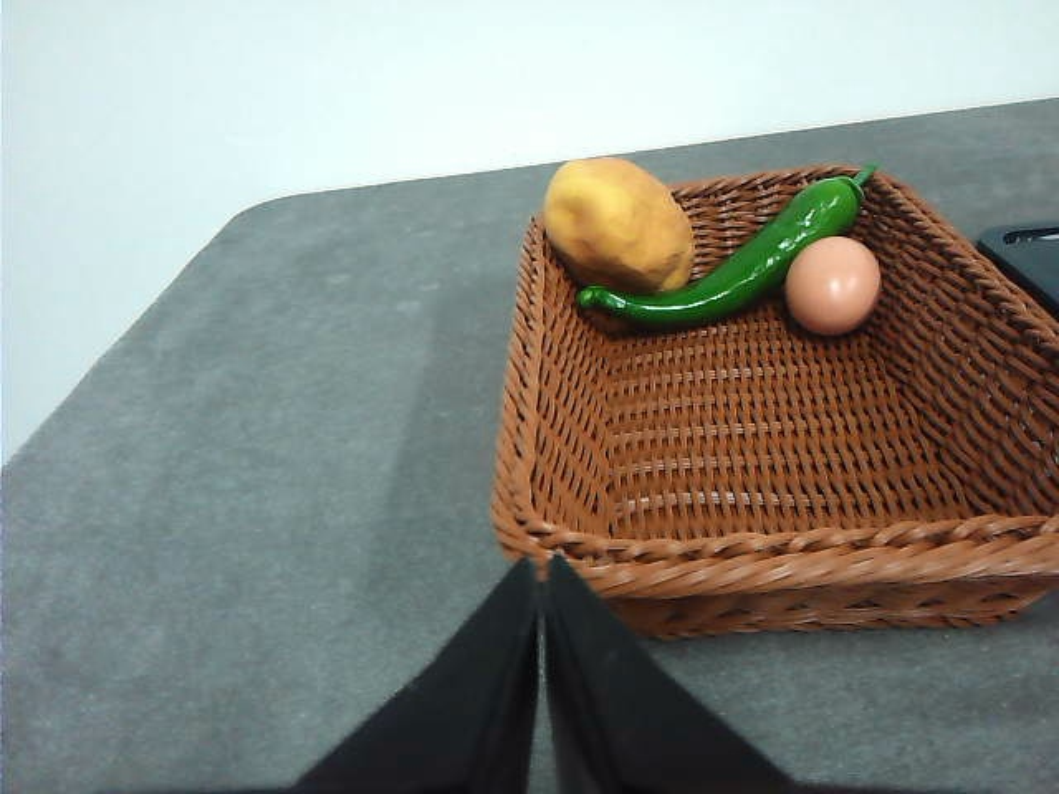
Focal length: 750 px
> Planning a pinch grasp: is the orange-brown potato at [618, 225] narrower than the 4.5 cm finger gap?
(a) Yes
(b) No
(b)
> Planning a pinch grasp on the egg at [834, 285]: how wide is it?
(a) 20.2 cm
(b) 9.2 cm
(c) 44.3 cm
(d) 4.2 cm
(d)
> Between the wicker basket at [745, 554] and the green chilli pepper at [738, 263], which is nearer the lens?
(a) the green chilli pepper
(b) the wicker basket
(b)
